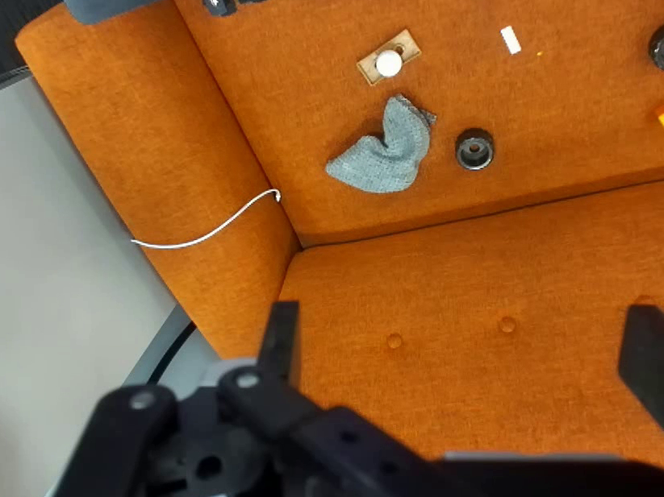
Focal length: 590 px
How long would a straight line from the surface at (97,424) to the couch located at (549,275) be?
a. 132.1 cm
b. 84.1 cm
b
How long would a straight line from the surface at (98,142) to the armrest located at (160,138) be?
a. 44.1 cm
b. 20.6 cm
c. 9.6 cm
c
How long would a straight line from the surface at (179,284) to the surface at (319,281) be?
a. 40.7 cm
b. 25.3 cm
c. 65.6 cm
b
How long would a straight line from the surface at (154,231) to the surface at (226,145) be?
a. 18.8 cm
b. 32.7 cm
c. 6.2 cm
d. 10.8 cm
a
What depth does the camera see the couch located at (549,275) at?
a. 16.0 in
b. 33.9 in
b
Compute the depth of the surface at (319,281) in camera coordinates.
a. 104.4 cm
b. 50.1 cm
a
